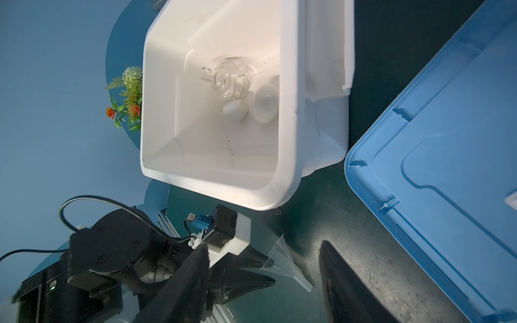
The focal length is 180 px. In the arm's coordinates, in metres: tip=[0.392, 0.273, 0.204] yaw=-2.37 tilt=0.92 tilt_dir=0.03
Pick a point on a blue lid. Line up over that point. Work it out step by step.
Blue lid: at (431, 163)
Where the gripper would land: (362, 201)
Error right in the picture: about 0.068 m
Error up in the picture: about 0.043 m
Picture right, in the arm's axes = (cos(yaw), sin(yaw)) = (cos(-2.37), sin(-2.37)) = (-0.717, -0.697)
Picture up, in the arm's axes = (-sin(yaw), cos(yaw)) = (0.697, -0.717)
Move = error right * picture right + error up * picture up = 0.068 * (-0.717, -0.697) + 0.043 * (0.697, -0.717) = (-0.019, -0.078) m
New position = tip + move = (0.392, 0.273) + (-0.019, -0.078) = (0.373, 0.195) m
Length of the move = sqrt((-0.019)^2 + (-0.078)^2) = 0.080 m
Lined up before the move (within 0.02 m)? 0.080 >= 0.02, so no
